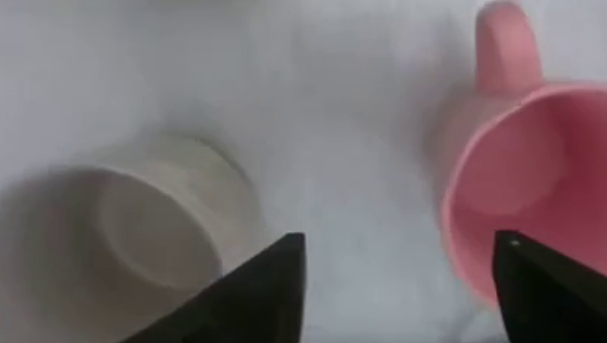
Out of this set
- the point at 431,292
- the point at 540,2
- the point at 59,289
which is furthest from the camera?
the point at 431,292

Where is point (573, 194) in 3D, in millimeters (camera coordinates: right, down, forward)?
(134, 11, 237)

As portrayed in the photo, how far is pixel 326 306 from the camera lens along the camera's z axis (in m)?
0.29

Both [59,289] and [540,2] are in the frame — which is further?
[59,289]

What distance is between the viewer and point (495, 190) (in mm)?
259

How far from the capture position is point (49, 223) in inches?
10.14

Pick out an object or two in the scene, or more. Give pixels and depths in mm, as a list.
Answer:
- pink mug (573, 186): 239 mm
- grey mug (115, 233): 294 mm

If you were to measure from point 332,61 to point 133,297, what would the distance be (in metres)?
0.17

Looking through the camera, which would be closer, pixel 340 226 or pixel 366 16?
pixel 366 16

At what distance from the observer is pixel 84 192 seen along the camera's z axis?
0.28 m

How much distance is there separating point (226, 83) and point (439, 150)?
11.5cm

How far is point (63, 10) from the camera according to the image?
0.27m

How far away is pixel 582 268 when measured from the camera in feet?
0.26

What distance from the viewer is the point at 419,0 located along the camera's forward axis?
0.24m

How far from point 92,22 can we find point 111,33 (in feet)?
0.04

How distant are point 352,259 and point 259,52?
12.3 centimetres

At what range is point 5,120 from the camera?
0.28 metres

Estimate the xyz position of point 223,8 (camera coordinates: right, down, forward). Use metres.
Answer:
(-0.039, -0.081, 0.255)
